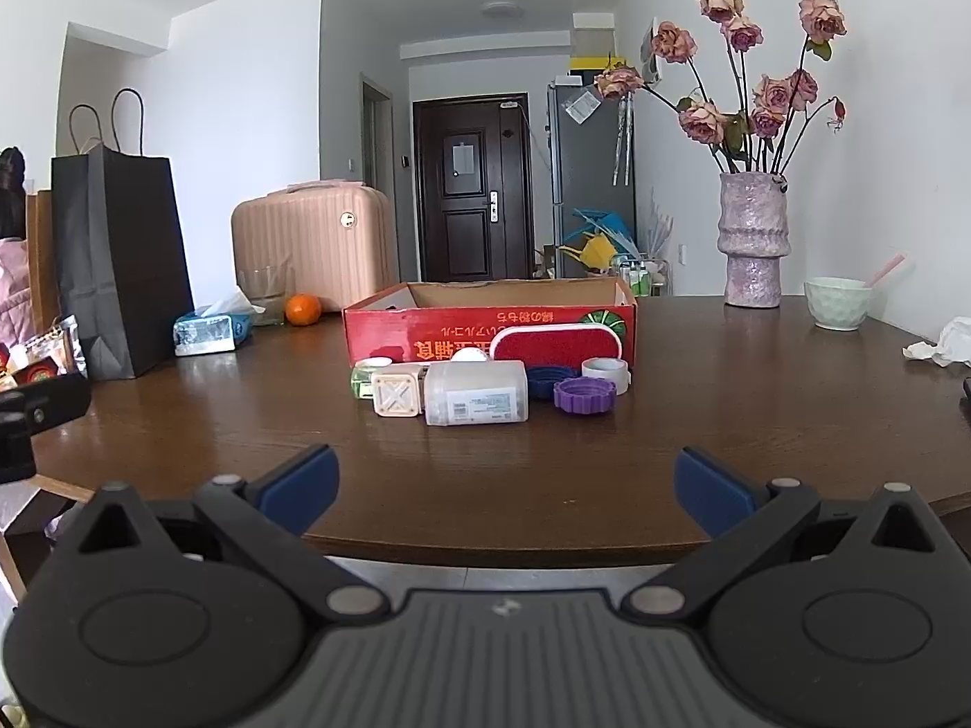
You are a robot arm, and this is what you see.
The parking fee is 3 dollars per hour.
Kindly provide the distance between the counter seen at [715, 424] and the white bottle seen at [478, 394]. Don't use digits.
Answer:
nineteen centimetres
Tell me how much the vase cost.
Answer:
Can't tell from the photo
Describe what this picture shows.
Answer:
A robot gripper faces a dark wooden table holding a red cardboard box, small containers and lids, a vase of pink flowers, a bowl and a paper bag, with a dark door in the background.
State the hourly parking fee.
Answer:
3 dollars
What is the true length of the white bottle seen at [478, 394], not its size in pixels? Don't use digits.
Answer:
eight centimetres
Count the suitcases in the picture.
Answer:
One
